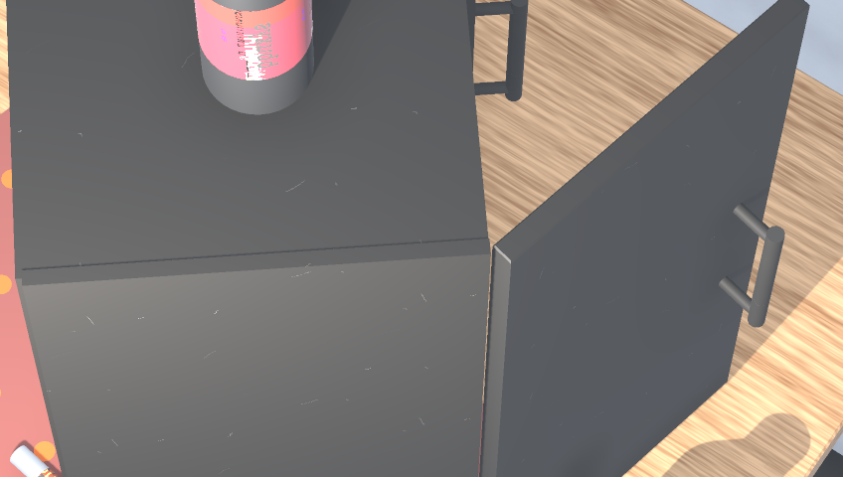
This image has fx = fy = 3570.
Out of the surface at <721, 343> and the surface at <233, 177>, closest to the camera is the surface at <233, 177>.
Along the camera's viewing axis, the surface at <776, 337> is 2.42 m out.
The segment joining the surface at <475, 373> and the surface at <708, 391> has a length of 0.41 m.
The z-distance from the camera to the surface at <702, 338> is 2.27 m.
